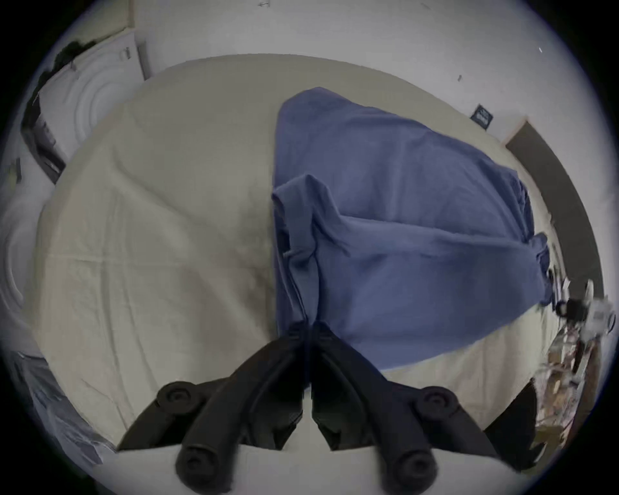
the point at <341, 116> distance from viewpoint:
0.21 meters.
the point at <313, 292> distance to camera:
0.14 meters.
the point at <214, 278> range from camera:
0.13 meters.
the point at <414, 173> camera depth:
0.20 meters.
